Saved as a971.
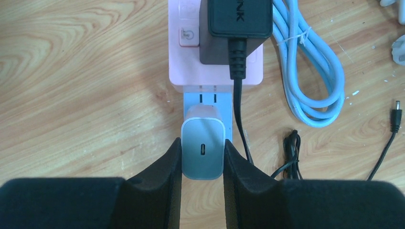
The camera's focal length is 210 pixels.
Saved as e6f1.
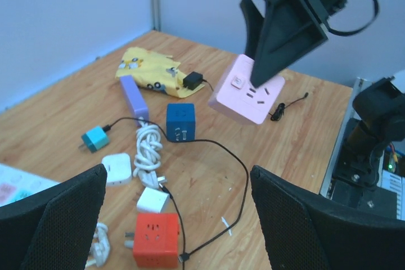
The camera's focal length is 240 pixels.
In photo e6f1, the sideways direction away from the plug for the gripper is right.
